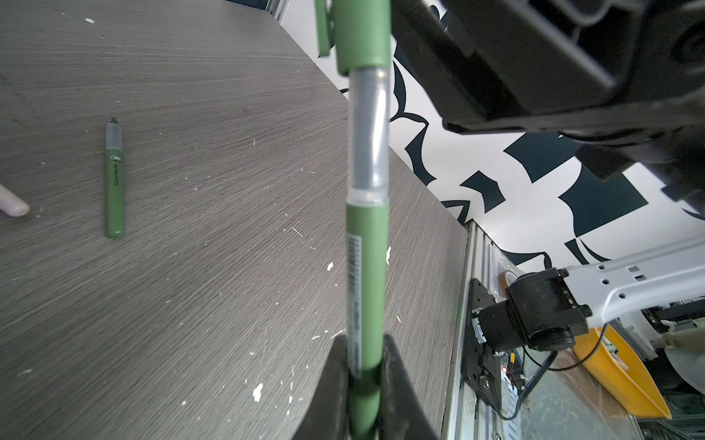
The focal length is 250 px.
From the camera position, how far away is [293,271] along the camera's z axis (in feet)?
0.901

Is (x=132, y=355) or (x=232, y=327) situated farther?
(x=232, y=327)

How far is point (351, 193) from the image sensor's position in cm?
6.4

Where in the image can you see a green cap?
(358, 33)

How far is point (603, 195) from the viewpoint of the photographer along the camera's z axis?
540 mm

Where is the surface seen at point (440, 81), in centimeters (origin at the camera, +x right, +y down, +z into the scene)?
(2.8, -4.2, 8.5)

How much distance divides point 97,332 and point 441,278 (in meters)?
0.433

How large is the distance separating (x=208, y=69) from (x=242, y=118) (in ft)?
0.307

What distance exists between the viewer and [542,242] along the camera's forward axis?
633mm

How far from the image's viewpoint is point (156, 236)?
0.213 meters

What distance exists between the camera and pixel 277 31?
23.23 inches

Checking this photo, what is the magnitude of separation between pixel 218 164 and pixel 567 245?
76.6 centimetres

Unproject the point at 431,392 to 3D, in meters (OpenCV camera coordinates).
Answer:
(0.089, 0.208, 0.302)

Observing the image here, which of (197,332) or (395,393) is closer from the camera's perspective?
(395,393)

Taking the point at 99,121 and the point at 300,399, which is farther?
the point at 99,121

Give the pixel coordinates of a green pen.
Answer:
(367,286)

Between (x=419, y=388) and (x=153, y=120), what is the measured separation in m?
0.418

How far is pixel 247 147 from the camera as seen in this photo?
332 mm

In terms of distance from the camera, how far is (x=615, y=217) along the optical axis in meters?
0.548
